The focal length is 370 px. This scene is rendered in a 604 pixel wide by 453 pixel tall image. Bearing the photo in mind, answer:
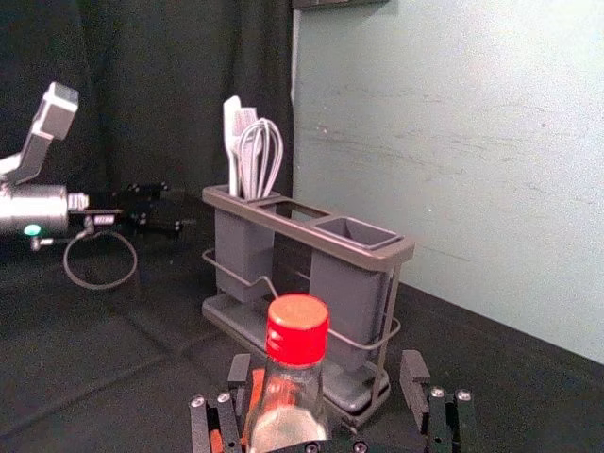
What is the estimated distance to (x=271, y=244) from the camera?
0.42m

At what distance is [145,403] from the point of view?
338 mm

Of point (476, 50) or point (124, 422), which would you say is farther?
point (476, 50)

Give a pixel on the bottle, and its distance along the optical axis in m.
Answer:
[289,396], 0.175 m

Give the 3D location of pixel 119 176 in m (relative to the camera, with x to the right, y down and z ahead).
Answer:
(-0.430, -0.120, 0.874)

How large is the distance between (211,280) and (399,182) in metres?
0.52

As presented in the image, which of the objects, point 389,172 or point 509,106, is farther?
point 389,172

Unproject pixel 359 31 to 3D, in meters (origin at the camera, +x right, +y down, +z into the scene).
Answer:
(0.134, -0.454, 0.855)

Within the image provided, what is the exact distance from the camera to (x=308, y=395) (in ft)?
0.58

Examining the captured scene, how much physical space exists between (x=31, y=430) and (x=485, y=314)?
79.5cm

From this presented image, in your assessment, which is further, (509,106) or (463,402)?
(509,106)

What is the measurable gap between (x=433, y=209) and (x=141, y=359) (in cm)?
66.2

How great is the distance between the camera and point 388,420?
33.4cm

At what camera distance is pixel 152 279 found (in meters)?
0.53

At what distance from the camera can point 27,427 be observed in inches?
12.15

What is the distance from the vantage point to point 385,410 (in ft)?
1.13

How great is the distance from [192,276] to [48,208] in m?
0.20

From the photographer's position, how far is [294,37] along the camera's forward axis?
3.186 feet
